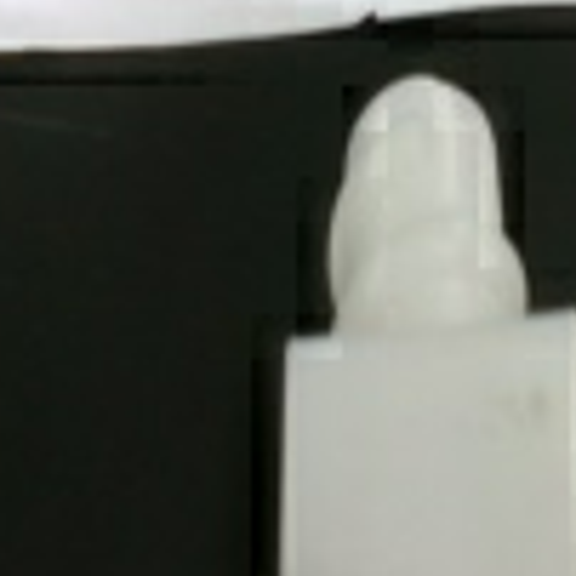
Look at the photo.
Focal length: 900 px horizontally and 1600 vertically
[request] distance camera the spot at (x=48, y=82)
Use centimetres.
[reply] 16.3 cm
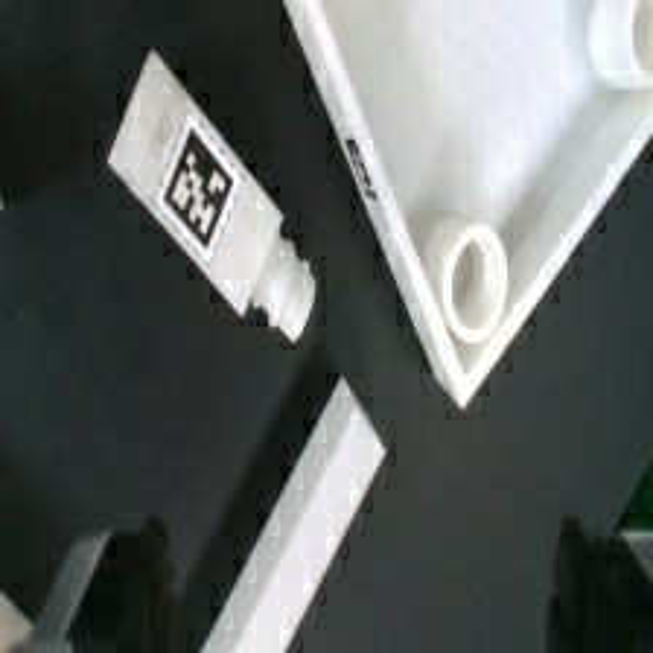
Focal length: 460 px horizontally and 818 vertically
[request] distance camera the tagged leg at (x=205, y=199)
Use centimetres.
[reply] 18.9 cm
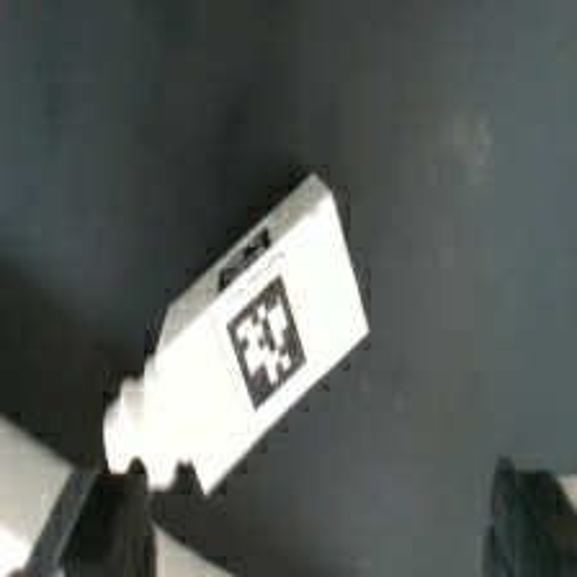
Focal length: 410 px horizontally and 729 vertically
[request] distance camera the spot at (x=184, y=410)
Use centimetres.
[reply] 13.1 cm
